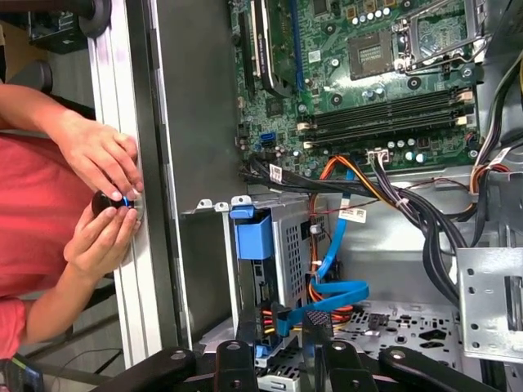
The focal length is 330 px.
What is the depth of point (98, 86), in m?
0.547
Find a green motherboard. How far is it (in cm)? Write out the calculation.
Pixel: (356, 77)
Endpoints: (238, 89), (475, 84)
Size in the image = √((475 - 238)² + (89 - 84)²) = 237 px
Actual size ≈ 24.7 cm
Depth = focal length · actual size / size in the image = 330 · 24.7 / 237 = 34.4 cm
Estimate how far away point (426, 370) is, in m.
0.099
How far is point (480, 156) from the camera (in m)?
0.278
